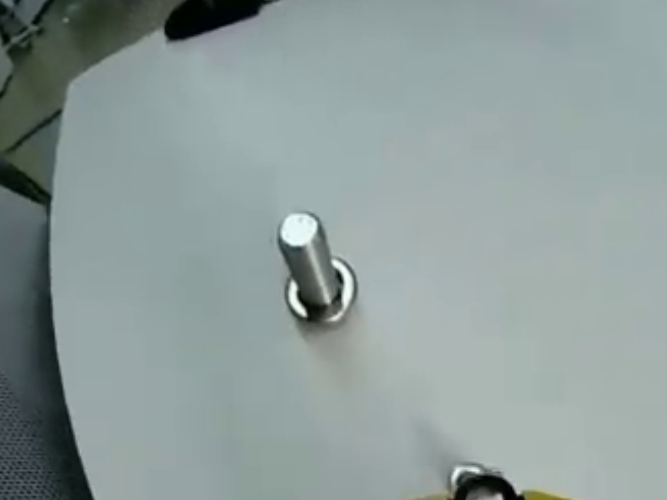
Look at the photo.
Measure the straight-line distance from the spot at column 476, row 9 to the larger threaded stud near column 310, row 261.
about 0.363 m
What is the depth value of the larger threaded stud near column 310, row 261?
about 0.174 m
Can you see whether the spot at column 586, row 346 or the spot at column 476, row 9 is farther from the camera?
the spot at column 476, row 9
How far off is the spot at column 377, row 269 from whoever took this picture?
about 0.230 m
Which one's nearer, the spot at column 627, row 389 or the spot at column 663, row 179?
the spot at column 627, row 389
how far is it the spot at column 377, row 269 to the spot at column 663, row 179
about 0.220 m
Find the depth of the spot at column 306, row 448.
about 0.187 m
